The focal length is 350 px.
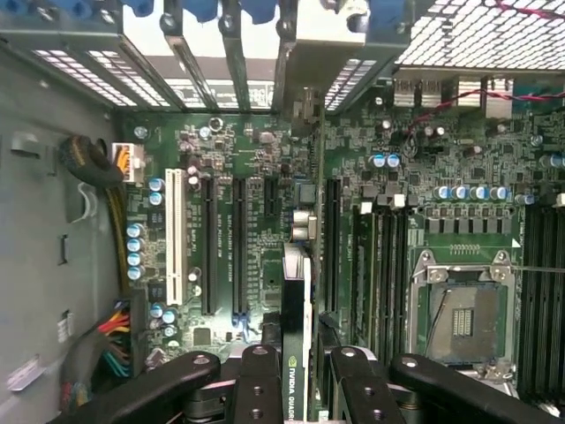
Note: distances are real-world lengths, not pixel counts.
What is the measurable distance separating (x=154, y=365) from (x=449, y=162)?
0.24 m

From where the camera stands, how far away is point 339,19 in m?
0.11

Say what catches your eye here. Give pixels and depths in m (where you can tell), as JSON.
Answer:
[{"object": "empty CPU socket", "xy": [463, 314], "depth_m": 0.243}, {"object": "gpu", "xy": [297, 295]}]

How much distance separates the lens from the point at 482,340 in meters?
0.24

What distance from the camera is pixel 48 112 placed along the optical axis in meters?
0.16

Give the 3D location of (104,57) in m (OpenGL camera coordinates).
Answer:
(-0.071, 0.063, -0.137)

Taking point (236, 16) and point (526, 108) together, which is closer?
point (236, 16)

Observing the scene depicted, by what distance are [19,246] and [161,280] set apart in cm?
9.9

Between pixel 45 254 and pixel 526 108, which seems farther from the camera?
pixel 526 108

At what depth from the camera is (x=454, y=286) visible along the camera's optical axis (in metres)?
0.24

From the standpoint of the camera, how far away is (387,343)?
0.788 ft

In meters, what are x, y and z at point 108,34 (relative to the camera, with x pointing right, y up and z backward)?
(-0.060, 0.063, -0.119)

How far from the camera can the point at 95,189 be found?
0.647ft

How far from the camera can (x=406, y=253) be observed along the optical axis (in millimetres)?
235

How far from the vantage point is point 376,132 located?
23.4 centimetres

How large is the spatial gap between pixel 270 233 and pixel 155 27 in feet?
0.47

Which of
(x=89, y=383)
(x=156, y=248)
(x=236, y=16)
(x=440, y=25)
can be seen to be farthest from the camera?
(x=156, y=248)

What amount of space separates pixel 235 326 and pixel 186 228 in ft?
0.24
